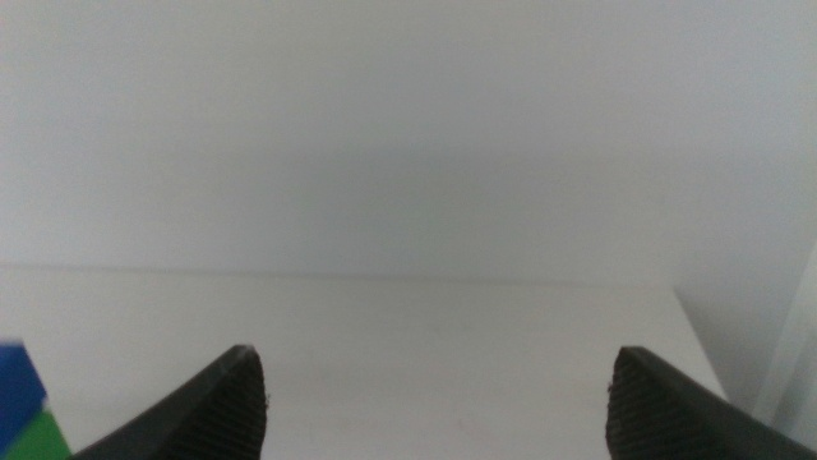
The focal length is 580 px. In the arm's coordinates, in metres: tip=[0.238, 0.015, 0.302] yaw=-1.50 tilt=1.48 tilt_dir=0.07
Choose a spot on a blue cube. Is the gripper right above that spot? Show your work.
Blue cube: pixel (18, 390)
Spot straight below the gripper: below the picture
Offset right in the picture ≈ -0.247 m
Offset up in the picture ≈ 0.178 m
Picture right, in the arm's axes = (cos(yaw), sin(yaw)) = (cos(-1.50), sin(-1.50)) = (0.071, -0.997)
Picture up, in the arm's axes = (-sin(yaw), cos(yaw)) = (0.997, 0.071)
Move = offset right × picture right + offset up × picture up = -0.247 × (0.071, -0.997) + 0.178 × (0.997, 0.071) = (0.160, 0.259) m
Goal = tip + move = (0.238, 0.015) + (0.160, 0.259) = (0.398, 0.274) m
Length of the move = √(0.160² + 0.259²) = 0.304 m
Lined up (within 0.02 m)? 0.304 ≥ 0.02, so no
